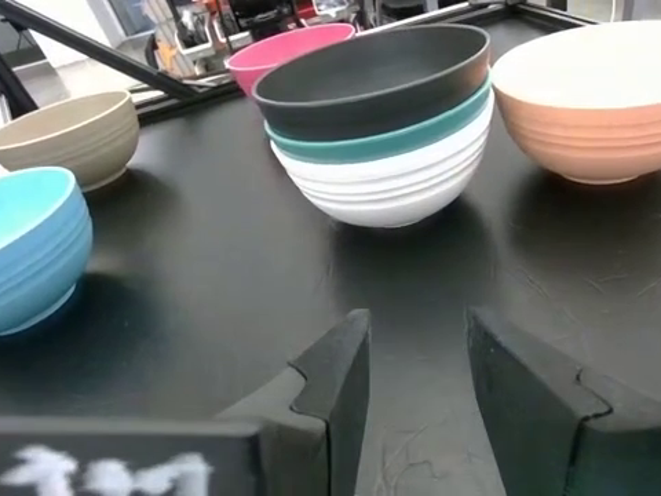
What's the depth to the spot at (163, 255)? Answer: about 15.1 inches
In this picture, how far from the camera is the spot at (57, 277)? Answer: about 12.6 inches
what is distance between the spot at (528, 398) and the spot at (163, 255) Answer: about 14.0 inches
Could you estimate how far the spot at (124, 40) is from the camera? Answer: about 183.9 inches
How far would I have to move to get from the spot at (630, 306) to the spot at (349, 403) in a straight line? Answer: about 8.1 inches
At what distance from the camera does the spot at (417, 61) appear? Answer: about 13.0 inches
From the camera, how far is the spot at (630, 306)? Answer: about 8.3 inches
